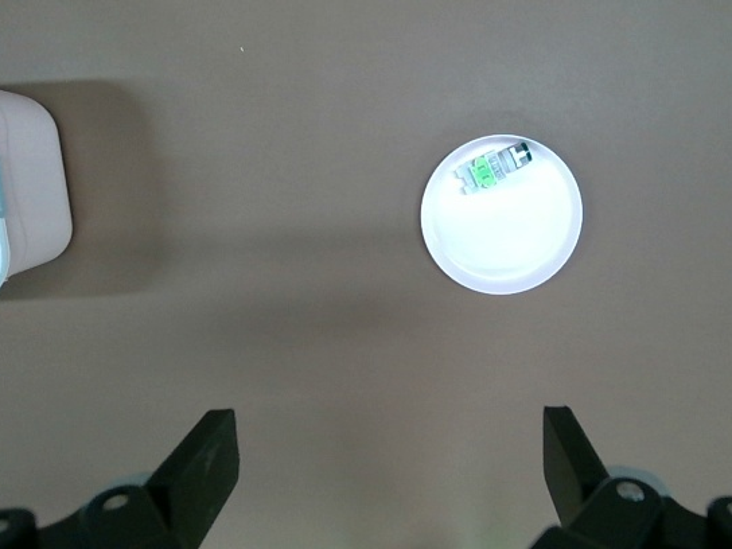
Can you estimate how wide the small pale round plate actually is (millimetres)?
Answer:
About 185 millimetres.
